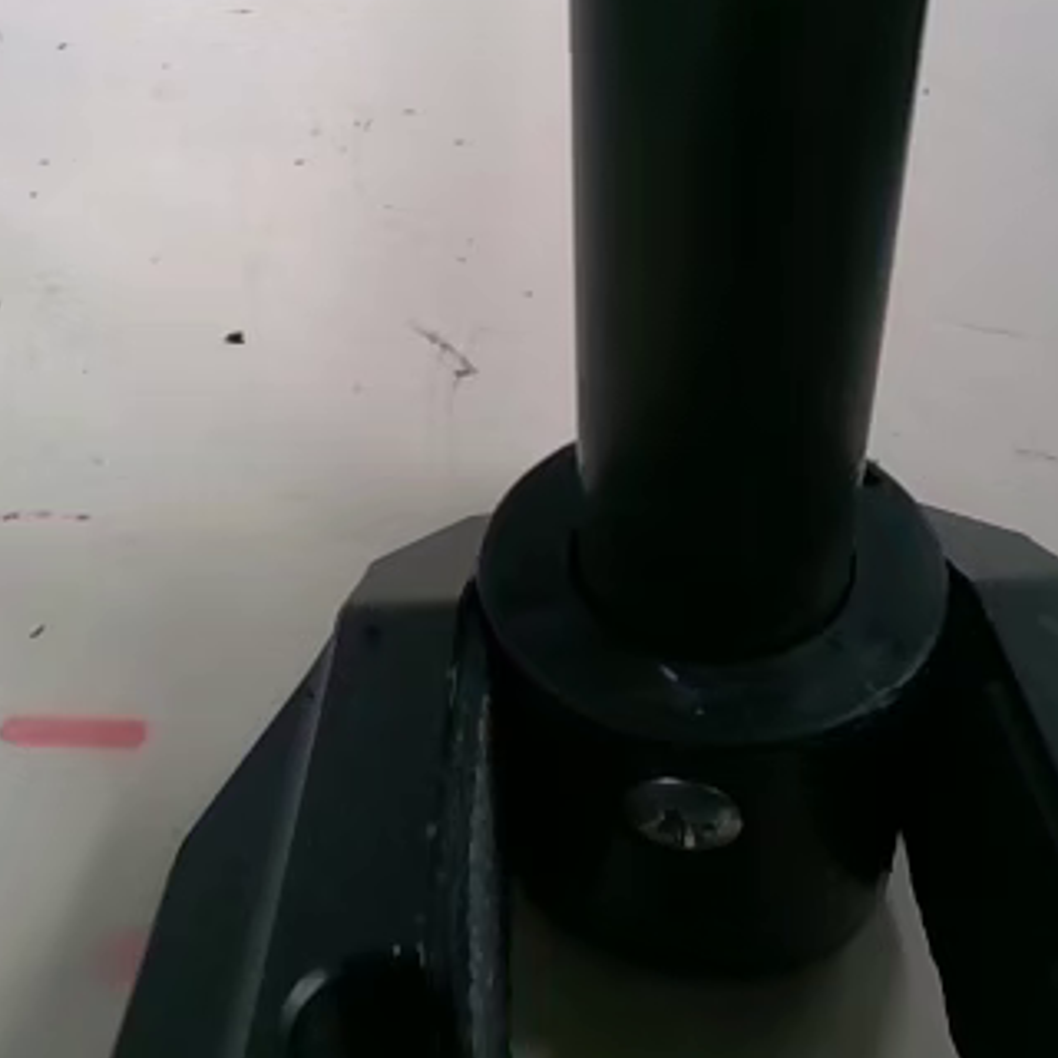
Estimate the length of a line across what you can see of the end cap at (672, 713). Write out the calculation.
Actual size ≈ 2.3 cm
Opposite edges: (498, 701), (900, 731)
Size in the image = √((900 − 498)² + (731 − 701)²) = 403 px
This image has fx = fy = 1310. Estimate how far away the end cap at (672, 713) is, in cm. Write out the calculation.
Depth = focal length × actual size / size in the image = 1310 × 2.3 / 403 = 7.5 cm
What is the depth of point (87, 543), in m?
0.116
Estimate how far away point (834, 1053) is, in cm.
8.6
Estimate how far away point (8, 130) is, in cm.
15.6
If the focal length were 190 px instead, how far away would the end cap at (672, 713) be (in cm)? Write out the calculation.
Depth = focal length × actual size / size in the image = 190 × 2.3 / 403 = 1.1 cm
